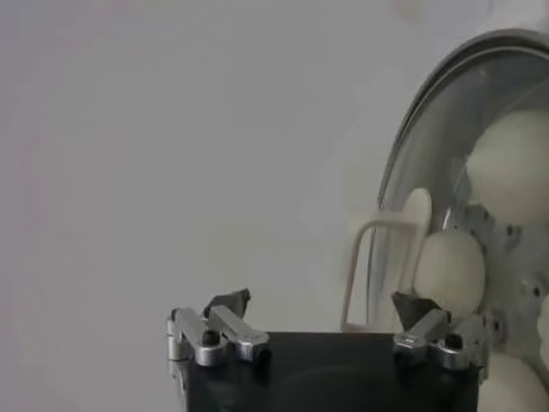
closer to camera: the spot at pixel [140, 121] or the spot at pixel [471, 66]?
the spot at pixel [471, 66]
how far is it the spot at pixel [140, 121] to the spot at pixel [362, 300]
41.2 cm
Which has the lower depth value, the spot at pixel [444, 273] or the spot at pixel [375, 37]?
the spot at pixel [444, 273]
I'm wondering how far the spot at pixel [111, 149] is from the spot at pixel [252, 155].
19.5 cm
Along the viewing direction, how far away is the spot at pixel [111, 149]?
53.3 cm
